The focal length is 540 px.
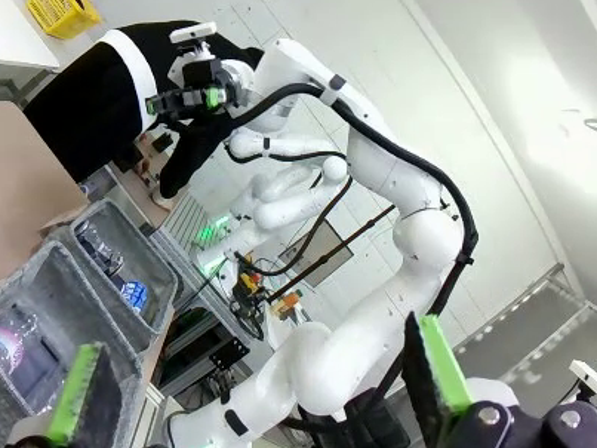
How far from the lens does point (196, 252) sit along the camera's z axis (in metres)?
2.200

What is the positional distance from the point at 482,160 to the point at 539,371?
1.690m

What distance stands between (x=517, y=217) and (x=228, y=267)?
2.975m

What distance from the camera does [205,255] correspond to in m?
2.152

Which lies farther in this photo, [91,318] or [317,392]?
[317,392]

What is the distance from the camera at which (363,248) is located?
12.987 feet

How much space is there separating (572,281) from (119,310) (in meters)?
4.510

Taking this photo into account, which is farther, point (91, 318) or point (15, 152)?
point (15, 152)

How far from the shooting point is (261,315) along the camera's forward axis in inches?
87.00

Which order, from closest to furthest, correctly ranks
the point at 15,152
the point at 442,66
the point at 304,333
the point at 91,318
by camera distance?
the point at 91,318, the point at 15,152, the point at 304,333, the point at 442,66

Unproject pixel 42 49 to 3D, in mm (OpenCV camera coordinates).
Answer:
(-790, -544, 1477)

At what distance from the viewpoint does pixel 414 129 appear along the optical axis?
12.511 feet

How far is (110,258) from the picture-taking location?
99.4cm

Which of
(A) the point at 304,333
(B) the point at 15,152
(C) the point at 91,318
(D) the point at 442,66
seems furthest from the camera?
(D) the point at 442,66

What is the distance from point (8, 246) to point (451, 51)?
11.904 ft

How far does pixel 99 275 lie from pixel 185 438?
438mm

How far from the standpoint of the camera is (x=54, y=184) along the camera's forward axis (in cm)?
98.6

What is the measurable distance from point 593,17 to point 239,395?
7.496 ft

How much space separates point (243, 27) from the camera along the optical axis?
337.7 centimetres

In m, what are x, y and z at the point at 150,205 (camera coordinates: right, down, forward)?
(-0.598, -0.074, 2.118)

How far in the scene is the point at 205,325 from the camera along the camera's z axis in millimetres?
2479

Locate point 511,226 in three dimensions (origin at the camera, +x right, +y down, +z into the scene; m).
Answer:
(1.782, 0.030, 4.245)

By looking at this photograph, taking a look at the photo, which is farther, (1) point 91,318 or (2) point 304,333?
(2) point 304,333
